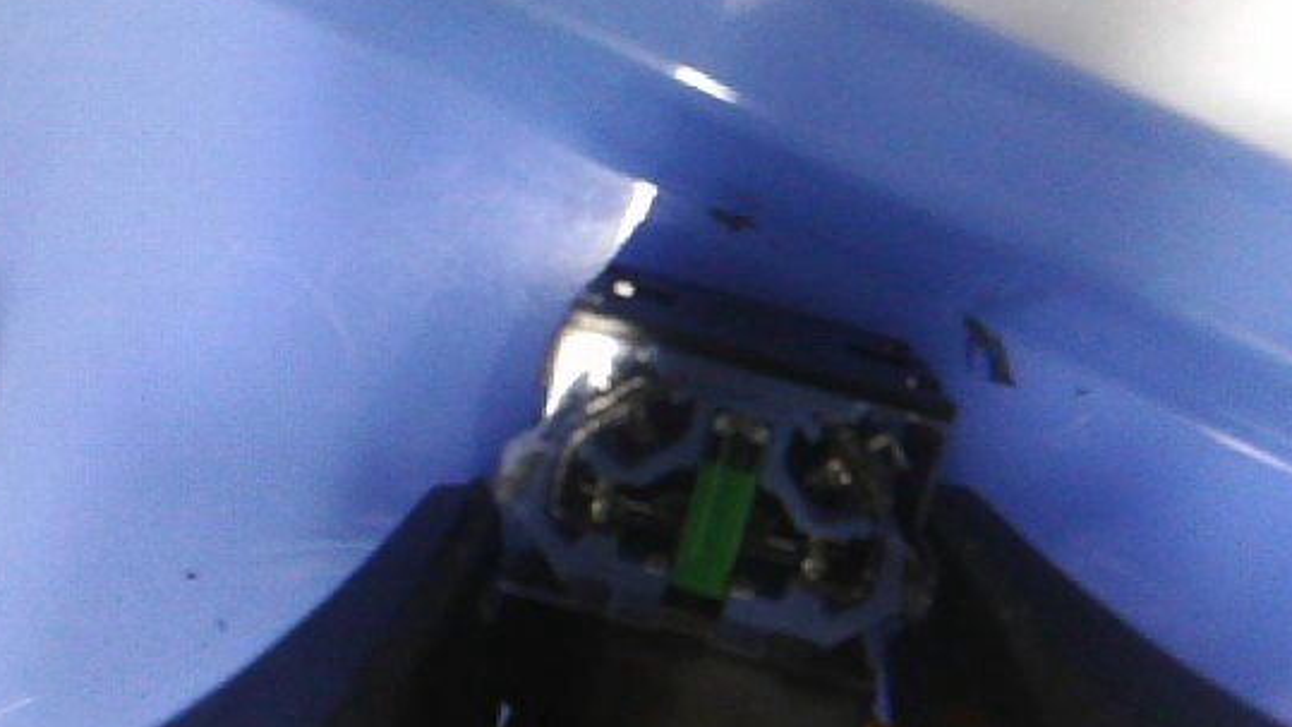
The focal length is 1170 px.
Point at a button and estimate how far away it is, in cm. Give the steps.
Pixel: (722, 495)
Edges: (692, 594), (733, 463)
Span in the image = √((733 - 692)² + (594 - 463)²) = 137 px
True span ≈ 1.2 cm
Depth = focal length · true span / span in the image = 1170 · 1.2 / 137 = 10.2 cm
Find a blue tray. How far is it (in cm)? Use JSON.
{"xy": [291, 255], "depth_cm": 13.1}
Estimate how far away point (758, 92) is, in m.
0.10
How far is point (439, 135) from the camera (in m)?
0.13
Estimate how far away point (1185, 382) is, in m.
0.12
